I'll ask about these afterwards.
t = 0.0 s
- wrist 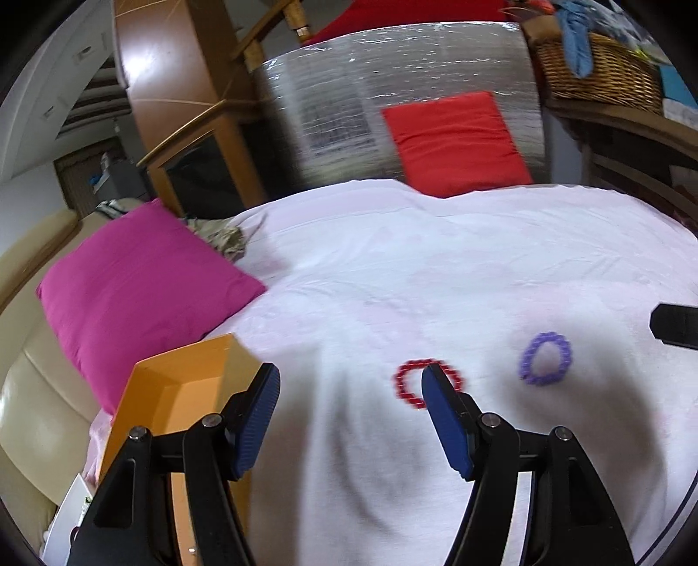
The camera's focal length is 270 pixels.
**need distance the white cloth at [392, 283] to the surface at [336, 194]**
~33.2 cm.

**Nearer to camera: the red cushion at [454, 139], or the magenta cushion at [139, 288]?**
The magenta cushion.

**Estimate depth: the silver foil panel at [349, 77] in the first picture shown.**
~68.5 cm.

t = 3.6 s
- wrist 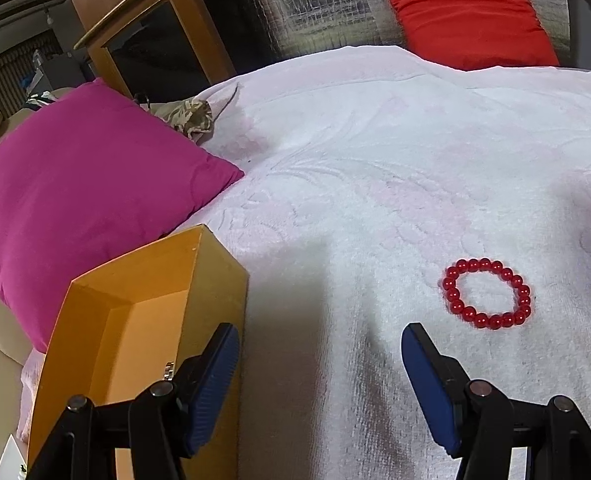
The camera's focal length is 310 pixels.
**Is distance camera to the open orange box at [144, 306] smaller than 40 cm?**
Yes.

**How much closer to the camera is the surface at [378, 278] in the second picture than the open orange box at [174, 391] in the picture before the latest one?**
9.8 cm.

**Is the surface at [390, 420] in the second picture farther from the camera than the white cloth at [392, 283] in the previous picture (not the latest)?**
No.

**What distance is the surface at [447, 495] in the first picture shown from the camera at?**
~14.1 cm.

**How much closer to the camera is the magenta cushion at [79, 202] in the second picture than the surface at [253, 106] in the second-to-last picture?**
44.8 cm.

